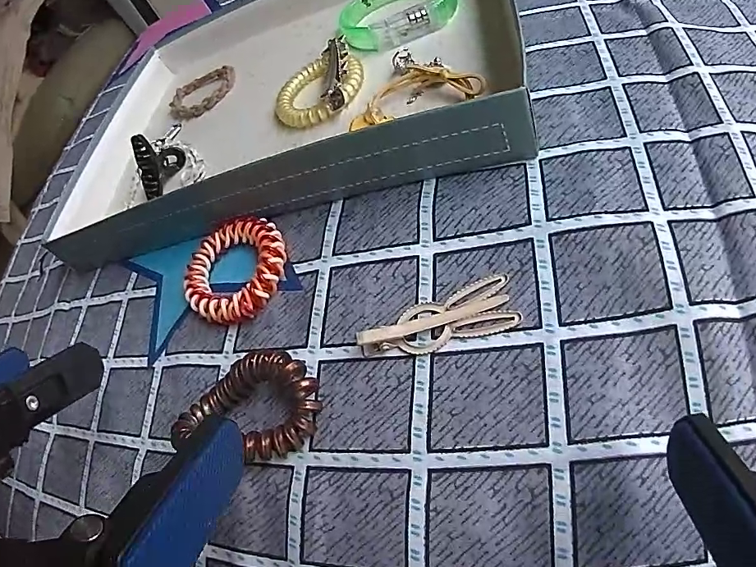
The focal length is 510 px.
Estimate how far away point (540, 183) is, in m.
0.191
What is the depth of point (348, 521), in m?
0.144
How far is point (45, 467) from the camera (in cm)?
18.9
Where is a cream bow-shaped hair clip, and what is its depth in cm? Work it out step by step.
Location: (469, 313)
Endpoints: (362, 350), (508, 299)
Size in pixels = sqrt((508 - 362)^2 + (350 - 299)^2) = 155 px
Physical size: about 5.4 cm
Depth = focal length * physical size / size in pixels = 510 * 5.4 / 155 = 17.8 cm
